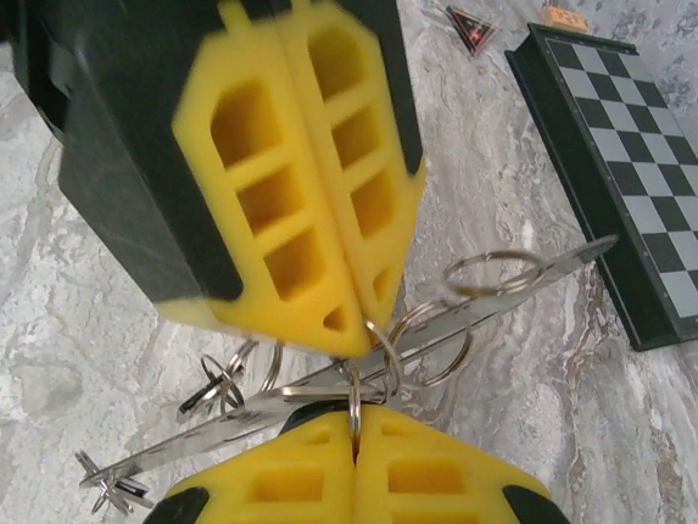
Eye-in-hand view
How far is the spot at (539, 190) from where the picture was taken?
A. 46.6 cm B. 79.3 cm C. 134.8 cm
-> A
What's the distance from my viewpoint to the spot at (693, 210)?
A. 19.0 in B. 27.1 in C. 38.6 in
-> A
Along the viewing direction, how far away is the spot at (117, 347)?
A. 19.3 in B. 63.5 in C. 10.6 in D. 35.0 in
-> C
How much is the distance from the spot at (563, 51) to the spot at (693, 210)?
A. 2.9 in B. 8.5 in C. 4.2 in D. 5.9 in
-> B
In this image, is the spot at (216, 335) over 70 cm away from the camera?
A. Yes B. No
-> B
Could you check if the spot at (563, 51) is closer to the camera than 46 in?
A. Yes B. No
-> A
